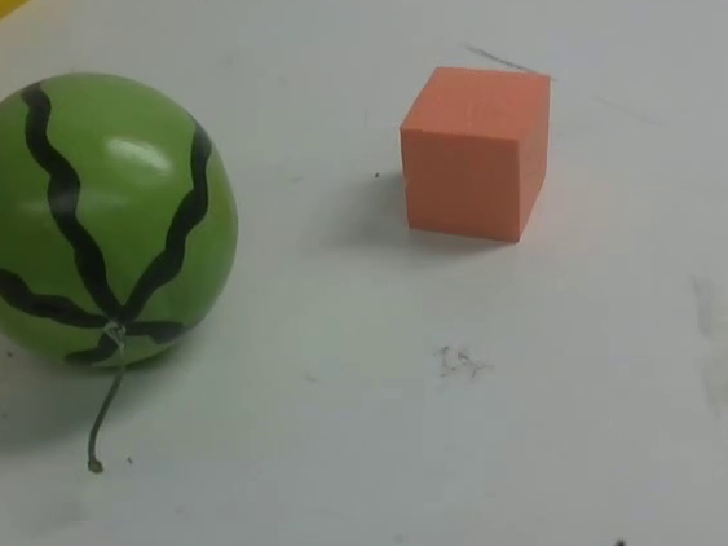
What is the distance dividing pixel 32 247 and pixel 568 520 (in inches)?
5.63

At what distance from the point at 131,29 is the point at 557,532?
0.969 feet

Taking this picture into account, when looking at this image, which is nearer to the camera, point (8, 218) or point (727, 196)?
point (8, 218)

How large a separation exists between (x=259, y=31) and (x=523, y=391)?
217 millimetres

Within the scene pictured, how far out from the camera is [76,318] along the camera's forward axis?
29.3 centimetres

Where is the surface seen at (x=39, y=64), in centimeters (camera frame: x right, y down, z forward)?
(-12.9, -8.3, 46.6)

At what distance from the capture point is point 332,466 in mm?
293

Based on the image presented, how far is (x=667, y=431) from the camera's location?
290mm

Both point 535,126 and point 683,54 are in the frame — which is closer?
point 535,126

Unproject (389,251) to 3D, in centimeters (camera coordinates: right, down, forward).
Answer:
(0.8, -0.6, 35.5)

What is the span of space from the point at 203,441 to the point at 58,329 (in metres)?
0.05

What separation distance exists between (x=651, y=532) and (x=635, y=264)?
0.09m

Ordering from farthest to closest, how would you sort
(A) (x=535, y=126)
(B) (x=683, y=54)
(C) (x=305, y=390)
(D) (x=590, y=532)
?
(B) (x=683, y=54)
(A) (x=535, y=126)
(C) (x=305, y=390)
(D) (x=590, y=532)

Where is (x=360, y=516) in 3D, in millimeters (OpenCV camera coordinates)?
(-1, 59, 280)

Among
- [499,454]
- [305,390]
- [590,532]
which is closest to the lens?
[590,532]

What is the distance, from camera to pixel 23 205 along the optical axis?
11.03 inches

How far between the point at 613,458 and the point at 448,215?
0.10 m

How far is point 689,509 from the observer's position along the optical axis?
272mm

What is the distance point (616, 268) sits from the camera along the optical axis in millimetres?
337

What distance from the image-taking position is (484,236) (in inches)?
13.94

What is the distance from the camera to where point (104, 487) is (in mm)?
296

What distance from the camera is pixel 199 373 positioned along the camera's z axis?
1.065 ft

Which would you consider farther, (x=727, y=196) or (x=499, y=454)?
(x=727, y=196)
